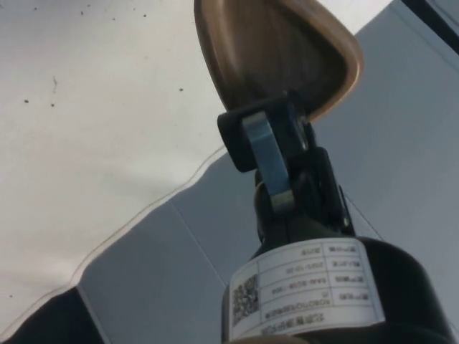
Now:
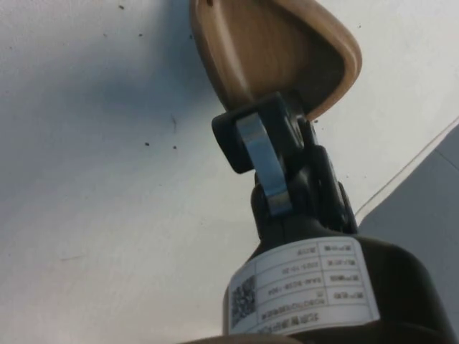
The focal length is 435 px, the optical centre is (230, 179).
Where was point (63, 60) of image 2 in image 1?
out of view
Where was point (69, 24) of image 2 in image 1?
out of view
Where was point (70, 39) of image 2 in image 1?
out of view
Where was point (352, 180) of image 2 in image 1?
[209, 138]
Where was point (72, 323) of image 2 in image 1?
out of view
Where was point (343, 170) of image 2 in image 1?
[203, 130]
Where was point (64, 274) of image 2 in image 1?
out of view
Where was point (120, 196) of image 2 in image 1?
out of view
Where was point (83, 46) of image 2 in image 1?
out of view
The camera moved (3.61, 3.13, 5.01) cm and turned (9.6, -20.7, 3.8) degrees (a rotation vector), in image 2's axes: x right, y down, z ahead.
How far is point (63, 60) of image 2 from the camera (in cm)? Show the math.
In image 1: out of view, so can't triangulate
Depth by eye ≈ 23.6 cm
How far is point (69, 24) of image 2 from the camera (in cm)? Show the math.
In image 1: out of view, so can't triangulate
Depth by eye ≈ 22.5 cm
